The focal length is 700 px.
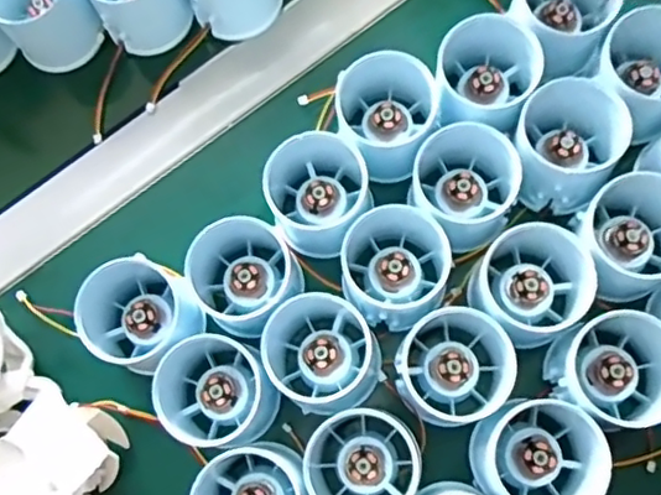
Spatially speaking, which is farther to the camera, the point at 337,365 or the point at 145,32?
the point at 145,32

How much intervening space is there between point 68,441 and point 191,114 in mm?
205

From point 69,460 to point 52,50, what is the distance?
0.245 m

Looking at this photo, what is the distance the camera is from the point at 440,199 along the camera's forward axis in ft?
1.215

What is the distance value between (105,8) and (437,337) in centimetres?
26.5

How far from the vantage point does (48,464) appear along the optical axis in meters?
0.335

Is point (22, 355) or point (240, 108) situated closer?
point (22, 355)

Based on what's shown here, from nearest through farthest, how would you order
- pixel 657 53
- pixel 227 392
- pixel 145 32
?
1. pixel 227 392
2. pixel 657 53
3. pixel 145 32

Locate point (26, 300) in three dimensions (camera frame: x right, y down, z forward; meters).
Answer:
(-0.172, 0.030, 0.395)

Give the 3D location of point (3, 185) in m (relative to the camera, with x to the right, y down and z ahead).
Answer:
(-0.554, -0.106, 1.186)

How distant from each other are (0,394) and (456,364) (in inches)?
9.13

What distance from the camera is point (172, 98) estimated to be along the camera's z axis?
429 mm

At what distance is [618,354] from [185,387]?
218 mm

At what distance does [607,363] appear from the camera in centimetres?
33.7

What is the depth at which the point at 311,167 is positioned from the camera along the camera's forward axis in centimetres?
38.5

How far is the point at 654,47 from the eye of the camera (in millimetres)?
378

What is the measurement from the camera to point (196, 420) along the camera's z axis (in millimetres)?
367

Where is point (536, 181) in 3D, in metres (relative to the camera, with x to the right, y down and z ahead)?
(0.105, -0.034, 0.361)

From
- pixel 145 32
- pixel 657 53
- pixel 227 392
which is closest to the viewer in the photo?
pixel 227 392

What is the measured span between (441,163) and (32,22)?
0.827ft

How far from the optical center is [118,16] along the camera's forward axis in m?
0.411

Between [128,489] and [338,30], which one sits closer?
[128,489]

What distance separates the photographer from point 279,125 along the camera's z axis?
41.2cm
